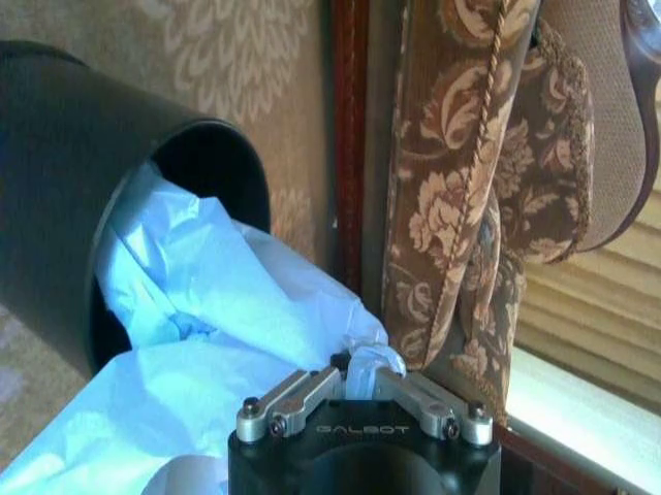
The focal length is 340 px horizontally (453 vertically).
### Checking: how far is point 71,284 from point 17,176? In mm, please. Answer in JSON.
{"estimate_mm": 103}

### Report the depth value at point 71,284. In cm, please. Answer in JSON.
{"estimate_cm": 23.1}

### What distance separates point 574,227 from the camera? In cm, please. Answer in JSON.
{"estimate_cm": 136.4}

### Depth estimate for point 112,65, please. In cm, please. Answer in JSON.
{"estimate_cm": 44.0}

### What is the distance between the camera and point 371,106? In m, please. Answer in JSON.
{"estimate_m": 0.794}

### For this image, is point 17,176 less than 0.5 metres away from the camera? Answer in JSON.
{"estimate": true}

